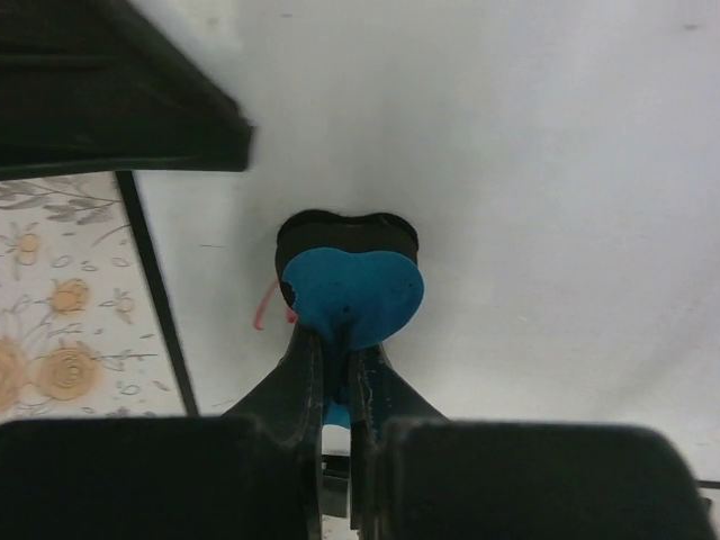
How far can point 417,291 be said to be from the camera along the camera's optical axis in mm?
117

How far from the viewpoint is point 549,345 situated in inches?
6.36

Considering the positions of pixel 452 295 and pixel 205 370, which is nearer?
pixel 452 295

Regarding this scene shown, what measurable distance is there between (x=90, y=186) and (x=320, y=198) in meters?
0.192

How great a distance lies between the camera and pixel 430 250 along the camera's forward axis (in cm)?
14.0

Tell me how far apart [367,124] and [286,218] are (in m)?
0.036

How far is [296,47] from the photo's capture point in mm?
107

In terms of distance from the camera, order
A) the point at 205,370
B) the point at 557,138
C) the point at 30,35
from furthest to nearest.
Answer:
the point at 205,370 > the point at 557,138 > the point at 30,35

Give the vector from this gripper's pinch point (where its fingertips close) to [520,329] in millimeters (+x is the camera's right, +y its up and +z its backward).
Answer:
(58, 0, -8)

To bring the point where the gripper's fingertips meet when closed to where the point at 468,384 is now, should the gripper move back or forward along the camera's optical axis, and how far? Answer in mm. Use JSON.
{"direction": "forward", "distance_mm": 29}

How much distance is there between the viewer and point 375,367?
105 millimetres

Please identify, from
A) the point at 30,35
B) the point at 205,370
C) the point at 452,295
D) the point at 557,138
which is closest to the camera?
the point at 30,35

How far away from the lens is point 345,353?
11.4 centimetres

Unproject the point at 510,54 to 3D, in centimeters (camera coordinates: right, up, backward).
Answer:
(3.2, 4.5, -10.4)

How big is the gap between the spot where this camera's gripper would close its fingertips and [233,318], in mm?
41

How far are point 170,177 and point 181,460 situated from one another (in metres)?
0.112

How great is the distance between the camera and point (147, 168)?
0.115m

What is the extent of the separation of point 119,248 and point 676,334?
250mm

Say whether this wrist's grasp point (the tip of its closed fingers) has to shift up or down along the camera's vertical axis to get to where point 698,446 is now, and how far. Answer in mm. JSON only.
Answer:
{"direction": "down", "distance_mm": 48}

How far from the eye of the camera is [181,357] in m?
0.174

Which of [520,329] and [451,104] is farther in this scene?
[520,329]

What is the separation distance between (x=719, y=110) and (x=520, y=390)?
0.348 feet

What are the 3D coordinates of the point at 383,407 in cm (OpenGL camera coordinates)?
(0.4, -2.4, -8.3)

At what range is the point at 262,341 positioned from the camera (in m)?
0.173

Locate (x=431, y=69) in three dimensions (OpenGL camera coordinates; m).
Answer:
(0.015, 0.044, -0.107)

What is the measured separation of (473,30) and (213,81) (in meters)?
0.058

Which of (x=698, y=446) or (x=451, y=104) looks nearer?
(x=451, y=104)
